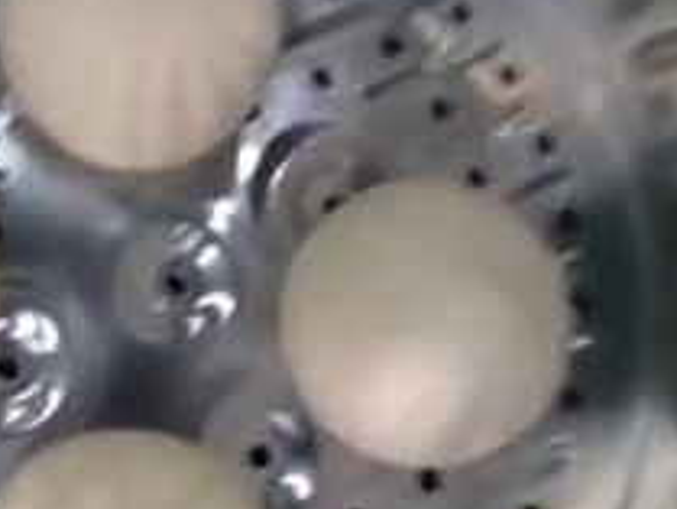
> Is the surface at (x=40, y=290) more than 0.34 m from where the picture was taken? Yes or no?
no
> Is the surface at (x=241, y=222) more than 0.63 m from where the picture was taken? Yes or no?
no
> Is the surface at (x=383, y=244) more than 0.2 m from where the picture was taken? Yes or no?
yes
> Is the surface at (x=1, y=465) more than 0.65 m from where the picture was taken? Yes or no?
no
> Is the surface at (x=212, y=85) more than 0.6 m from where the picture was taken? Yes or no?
no
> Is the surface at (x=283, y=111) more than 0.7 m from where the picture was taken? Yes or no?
no
